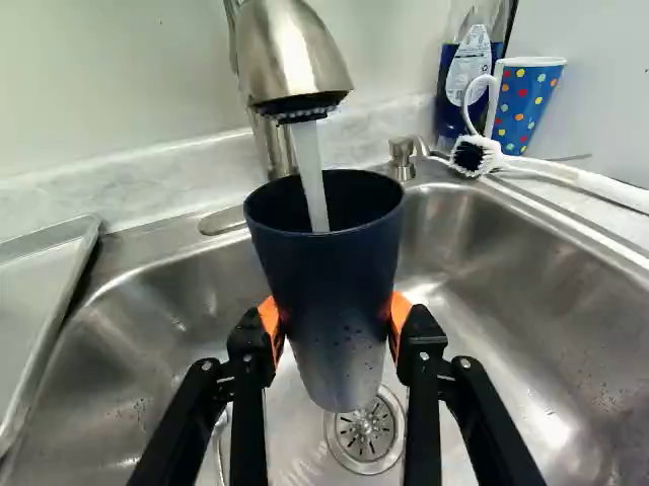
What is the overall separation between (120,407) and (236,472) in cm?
31.0

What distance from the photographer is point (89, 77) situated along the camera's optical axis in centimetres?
28.0

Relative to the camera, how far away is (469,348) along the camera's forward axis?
1.227ft

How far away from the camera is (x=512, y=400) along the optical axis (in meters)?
0.319

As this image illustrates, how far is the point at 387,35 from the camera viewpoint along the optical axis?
372mm

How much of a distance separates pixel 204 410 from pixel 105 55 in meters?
0.408

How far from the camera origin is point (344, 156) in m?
0.441

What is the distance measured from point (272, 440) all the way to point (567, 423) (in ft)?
1.199

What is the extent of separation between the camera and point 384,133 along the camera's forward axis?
44.5 cm

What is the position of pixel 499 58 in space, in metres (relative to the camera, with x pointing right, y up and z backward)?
(0.260, 0.306, -0.368)

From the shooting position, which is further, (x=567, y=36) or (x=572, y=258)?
(x=567, y=36)

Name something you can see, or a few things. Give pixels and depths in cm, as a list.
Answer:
- white brush [487,156]: 35.0 cm
- metal faucet [295,61]: 9.6 cm
- sink [487,335]: 38.0 cm
- bottle [469,76]: 37.7 cm
- dotted blue cup [526,106]: 34.0 cm

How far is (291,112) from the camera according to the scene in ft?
0.348

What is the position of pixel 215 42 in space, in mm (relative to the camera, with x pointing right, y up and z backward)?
(-151, 274, -307)

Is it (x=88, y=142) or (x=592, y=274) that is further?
(x=88, y=142)

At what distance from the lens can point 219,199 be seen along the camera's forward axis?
0.396 meters

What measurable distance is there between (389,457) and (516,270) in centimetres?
28.8

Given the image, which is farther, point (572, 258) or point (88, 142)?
point (88, 142)
